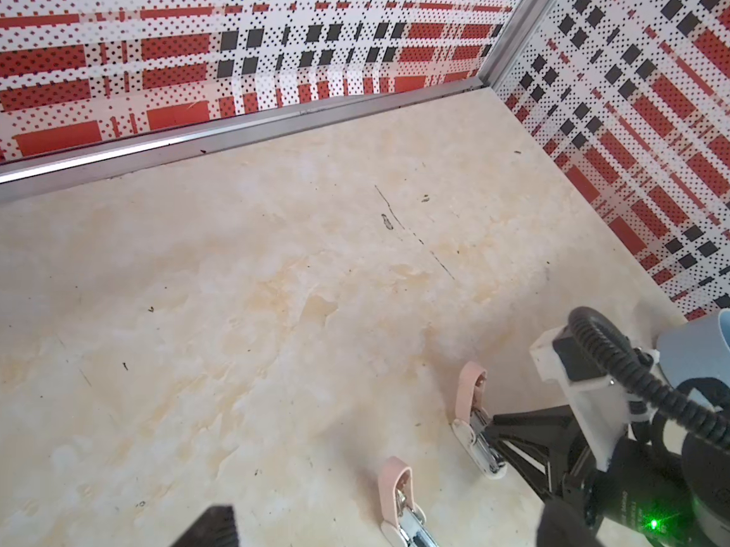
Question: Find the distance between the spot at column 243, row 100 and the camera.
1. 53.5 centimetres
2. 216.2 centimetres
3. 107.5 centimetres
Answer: 1.

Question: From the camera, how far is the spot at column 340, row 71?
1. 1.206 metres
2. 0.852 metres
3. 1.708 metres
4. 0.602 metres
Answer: 4.

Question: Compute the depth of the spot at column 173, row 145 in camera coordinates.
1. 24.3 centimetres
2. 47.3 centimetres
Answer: 2.

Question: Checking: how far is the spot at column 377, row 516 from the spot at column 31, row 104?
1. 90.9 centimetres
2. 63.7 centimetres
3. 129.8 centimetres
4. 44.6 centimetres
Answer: 4.

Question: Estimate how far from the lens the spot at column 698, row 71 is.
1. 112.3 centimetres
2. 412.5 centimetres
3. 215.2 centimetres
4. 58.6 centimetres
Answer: 4.

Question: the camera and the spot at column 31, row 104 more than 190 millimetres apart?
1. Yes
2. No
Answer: 1.

